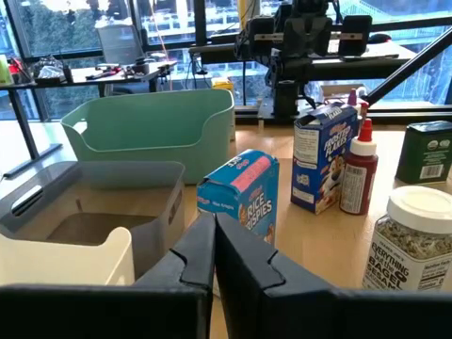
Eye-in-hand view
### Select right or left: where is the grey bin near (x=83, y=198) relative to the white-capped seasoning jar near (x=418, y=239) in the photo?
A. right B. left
B

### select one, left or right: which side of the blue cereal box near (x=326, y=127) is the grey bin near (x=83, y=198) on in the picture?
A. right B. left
B

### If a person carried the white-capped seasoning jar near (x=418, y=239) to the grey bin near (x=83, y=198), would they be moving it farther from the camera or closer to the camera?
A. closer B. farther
B

